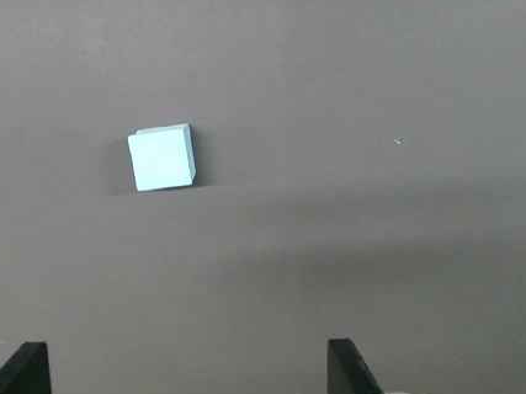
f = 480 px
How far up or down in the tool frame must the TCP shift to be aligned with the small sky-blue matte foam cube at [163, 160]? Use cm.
Shift 6.5cm up.

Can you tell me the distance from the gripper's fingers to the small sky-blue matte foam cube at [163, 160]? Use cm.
34.8cm away.

